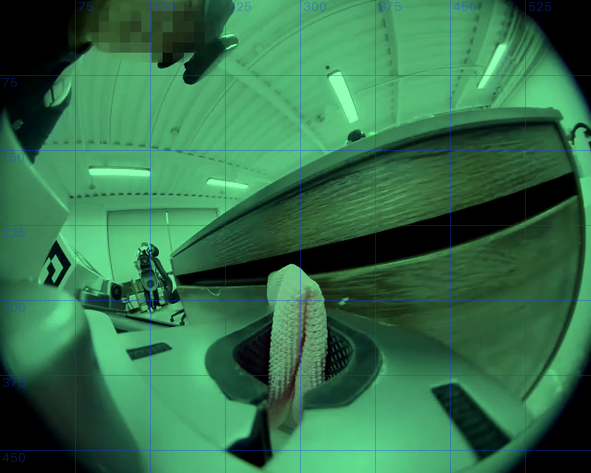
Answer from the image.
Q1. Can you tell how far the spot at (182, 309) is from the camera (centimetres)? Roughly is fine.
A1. About 165 centimeters.

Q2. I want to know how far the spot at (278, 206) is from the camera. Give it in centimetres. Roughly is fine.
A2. About 12 centimeters.

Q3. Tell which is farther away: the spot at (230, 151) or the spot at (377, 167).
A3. The spot at (230, 151).

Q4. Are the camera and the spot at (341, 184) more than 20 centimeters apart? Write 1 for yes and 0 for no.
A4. 0

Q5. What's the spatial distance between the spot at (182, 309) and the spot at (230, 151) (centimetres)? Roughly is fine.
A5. About 314 centimeters.

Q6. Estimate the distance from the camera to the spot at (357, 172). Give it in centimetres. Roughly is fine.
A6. About 9 centimeters.

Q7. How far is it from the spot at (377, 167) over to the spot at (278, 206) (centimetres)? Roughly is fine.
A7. About 8 centimeters.

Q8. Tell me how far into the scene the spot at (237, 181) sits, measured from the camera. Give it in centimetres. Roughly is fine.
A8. About 377 centimeters.

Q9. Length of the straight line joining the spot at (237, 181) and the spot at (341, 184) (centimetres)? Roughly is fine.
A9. About 435 centimeters.

